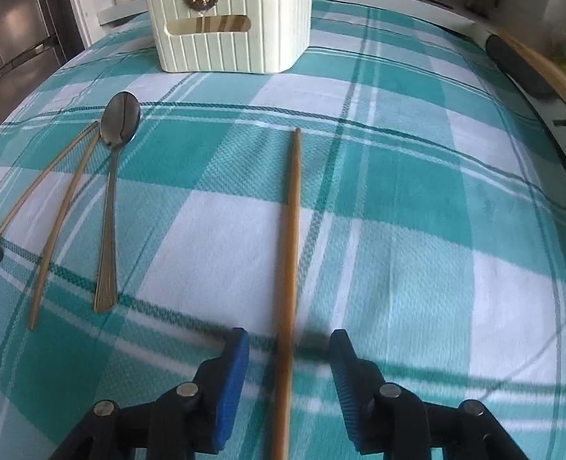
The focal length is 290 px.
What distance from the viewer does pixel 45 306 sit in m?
0.127

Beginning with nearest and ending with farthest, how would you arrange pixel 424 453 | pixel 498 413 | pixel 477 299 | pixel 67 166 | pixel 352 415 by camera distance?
pixel 424 453 → pixel 352 415 → pixel 498 413 → pixel 477 299 → pixel 67 166

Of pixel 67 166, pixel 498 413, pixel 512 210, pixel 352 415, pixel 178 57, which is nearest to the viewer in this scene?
pixel 352 415

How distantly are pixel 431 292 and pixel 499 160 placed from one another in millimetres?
169

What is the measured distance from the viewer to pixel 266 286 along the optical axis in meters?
0.138

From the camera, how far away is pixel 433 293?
5.27 inches

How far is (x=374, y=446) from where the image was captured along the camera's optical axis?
2.18 inches

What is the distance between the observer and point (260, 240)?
0.153m

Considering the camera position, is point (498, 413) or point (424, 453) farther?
point (498, 413)

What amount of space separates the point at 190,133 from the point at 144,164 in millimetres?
44

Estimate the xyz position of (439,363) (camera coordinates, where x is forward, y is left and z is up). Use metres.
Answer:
(0.113, -0.077, -0.063)

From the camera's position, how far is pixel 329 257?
14.6cm

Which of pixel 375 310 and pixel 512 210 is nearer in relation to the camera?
pixel 375 310

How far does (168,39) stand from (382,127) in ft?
0.792

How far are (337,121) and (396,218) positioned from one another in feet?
0.323

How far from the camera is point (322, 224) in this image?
0.158 meters

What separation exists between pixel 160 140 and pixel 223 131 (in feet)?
0.170

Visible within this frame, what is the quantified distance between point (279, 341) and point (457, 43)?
647mm

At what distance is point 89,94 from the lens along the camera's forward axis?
0.917ft

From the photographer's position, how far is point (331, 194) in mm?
171

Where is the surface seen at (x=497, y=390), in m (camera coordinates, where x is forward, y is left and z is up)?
(0.100, -0.114, -0.081)

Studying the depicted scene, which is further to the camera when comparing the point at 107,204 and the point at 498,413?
the point at 107,204

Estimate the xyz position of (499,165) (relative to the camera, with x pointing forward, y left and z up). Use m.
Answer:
(0.197, -0.192, 0.064)
